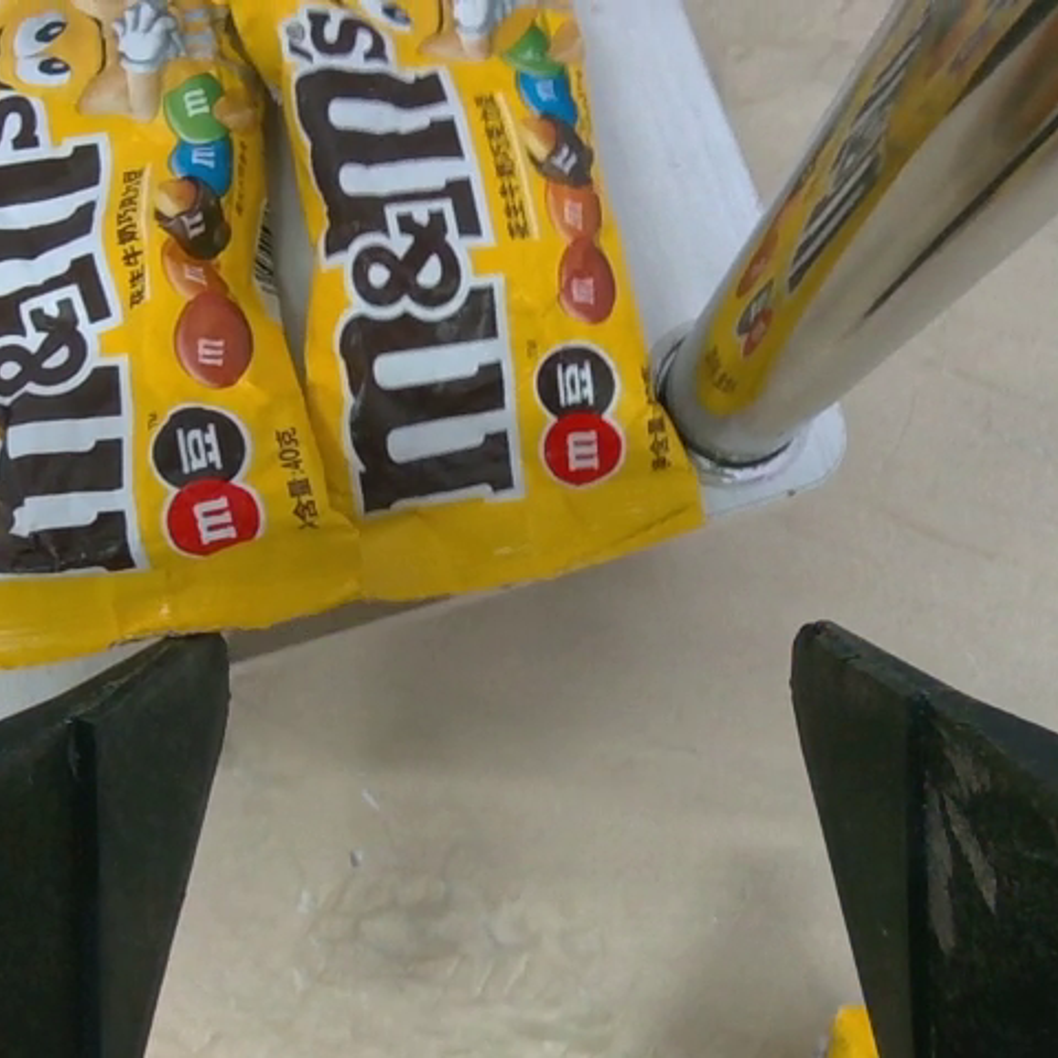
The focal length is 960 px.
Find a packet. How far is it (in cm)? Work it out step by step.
Location: (512, 474)
Edge pixels: (309, 311), (619, 234)
Size in pixels = √((619 - 309)² + (311 - 234)²) = 319 px
Physical size ≈ 5.2 cm
Depth = focal length × physical size / size in pixels = 960 × 5.2 / 319 = 15.6 cm
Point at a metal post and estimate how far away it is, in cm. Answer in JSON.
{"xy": [1006, 93], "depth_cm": 7.9}
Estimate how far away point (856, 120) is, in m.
0.095
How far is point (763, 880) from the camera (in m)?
0.220
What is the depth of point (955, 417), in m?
0.246
